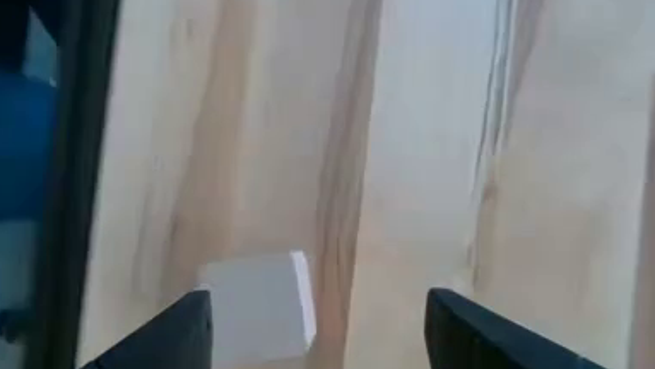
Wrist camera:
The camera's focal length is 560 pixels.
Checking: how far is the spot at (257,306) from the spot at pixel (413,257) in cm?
5.6
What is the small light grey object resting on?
a wooden surface
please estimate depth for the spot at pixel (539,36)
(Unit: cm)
19.2
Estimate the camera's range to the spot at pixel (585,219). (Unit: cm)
18.5
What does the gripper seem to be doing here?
reaching for a small block
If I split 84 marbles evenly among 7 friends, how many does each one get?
12 marbles
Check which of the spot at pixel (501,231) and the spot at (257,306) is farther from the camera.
spot at pixel (501,231)
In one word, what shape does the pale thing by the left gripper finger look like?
cube
